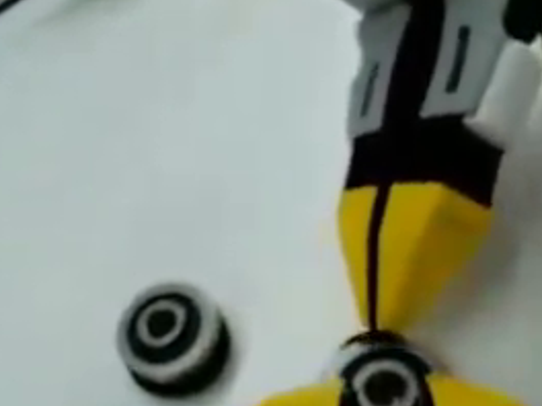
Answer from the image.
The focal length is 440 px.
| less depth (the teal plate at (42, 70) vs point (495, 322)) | teal plate not found |
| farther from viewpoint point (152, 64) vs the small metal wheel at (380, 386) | point (152, 64) |
